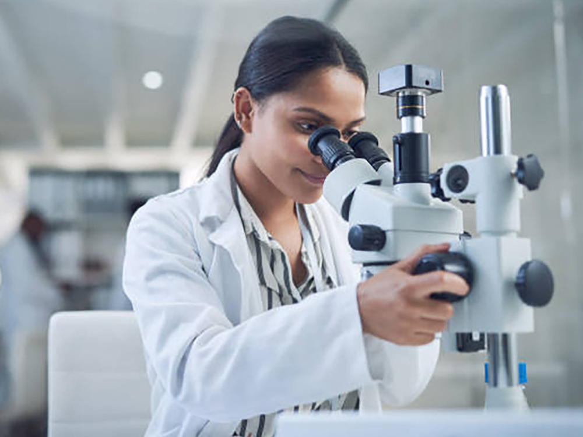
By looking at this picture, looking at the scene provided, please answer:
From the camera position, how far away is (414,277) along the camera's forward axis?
0.60m

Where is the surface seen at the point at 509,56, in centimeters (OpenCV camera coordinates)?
(115, -85, 325)

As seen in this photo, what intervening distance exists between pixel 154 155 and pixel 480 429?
3506 millimetres

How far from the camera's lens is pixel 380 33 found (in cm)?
270

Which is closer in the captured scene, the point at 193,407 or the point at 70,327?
the point at 193,407

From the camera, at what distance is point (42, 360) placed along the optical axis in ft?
8.00

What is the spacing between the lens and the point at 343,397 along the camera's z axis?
1082 mm

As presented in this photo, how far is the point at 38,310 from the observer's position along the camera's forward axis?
2881mm

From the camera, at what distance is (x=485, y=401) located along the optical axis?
66 cm

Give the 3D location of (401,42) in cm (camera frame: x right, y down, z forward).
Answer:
(50, -79, 278)

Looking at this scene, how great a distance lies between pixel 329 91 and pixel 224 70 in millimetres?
2286

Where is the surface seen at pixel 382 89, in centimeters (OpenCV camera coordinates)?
(11, -15, 73)

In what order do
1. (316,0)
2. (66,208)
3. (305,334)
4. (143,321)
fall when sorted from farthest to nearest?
(66,208), (316,0), (143,321), (305,334)

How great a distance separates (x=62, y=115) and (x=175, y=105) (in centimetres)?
67

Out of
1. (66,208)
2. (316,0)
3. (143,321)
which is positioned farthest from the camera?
(66,208)

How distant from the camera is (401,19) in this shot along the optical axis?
313cm

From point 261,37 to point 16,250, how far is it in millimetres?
2301

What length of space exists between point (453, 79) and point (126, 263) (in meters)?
2.55

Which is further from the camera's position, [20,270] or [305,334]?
[20,270]

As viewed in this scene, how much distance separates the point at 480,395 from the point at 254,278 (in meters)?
0.43

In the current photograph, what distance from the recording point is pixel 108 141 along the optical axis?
3716 millimetres

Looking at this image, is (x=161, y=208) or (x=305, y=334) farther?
(x=161, y=208)

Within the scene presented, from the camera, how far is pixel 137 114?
379 centimetres
